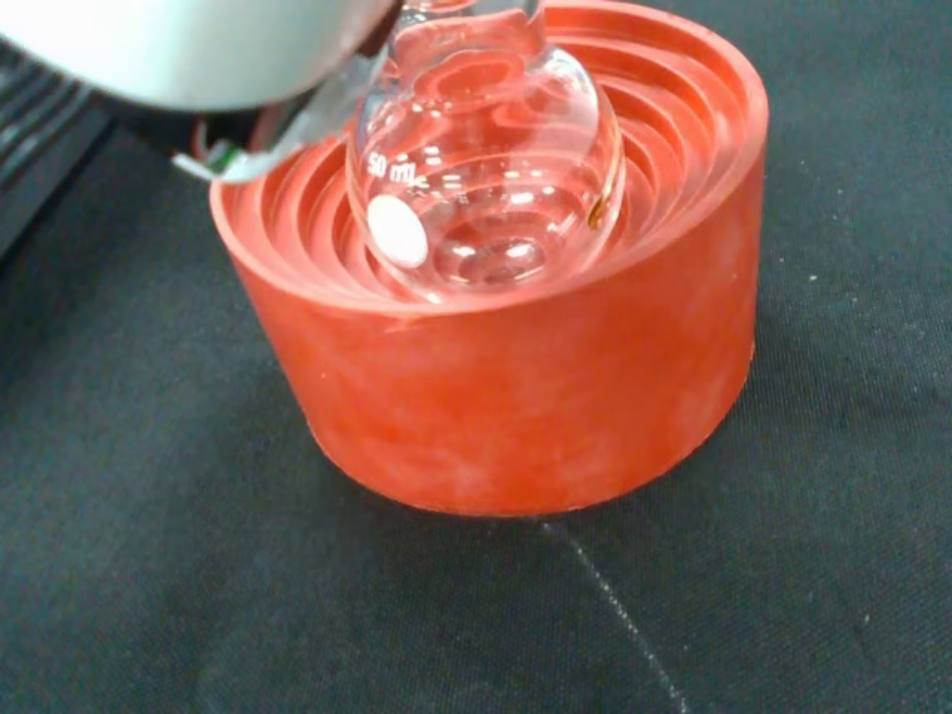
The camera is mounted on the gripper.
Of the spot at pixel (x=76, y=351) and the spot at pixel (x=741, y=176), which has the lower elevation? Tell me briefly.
The spot at pixel (x=76, y=351) is lower.
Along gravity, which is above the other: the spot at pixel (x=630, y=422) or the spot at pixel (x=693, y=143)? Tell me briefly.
The spot at pixel (x=693, y=143) is higher.
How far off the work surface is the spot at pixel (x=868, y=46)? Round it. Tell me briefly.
It's 0.00 meters up.
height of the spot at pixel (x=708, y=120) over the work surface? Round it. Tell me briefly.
It's 0.04 meters up.
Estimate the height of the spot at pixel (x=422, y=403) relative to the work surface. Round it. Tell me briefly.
Its height is 0.03 meters.
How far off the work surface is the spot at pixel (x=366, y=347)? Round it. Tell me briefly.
It's 0.04 meters up.
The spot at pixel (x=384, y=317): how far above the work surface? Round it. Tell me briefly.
It's 0.04 meters up.
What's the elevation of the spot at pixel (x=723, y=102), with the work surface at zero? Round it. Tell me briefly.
It's 0.04 meters up.
